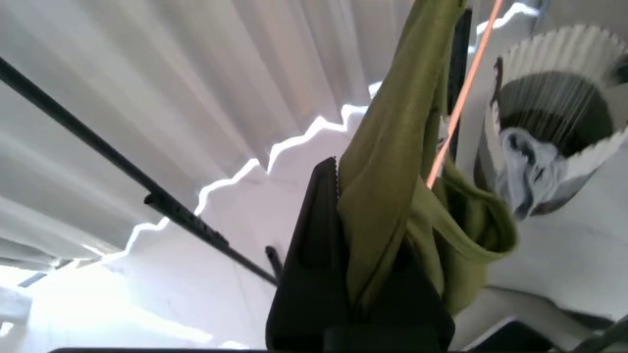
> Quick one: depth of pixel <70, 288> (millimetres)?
1476 millimeters.
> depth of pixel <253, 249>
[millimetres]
1331 millimeters.
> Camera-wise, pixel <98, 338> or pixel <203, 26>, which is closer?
Pixel <203, 26>.
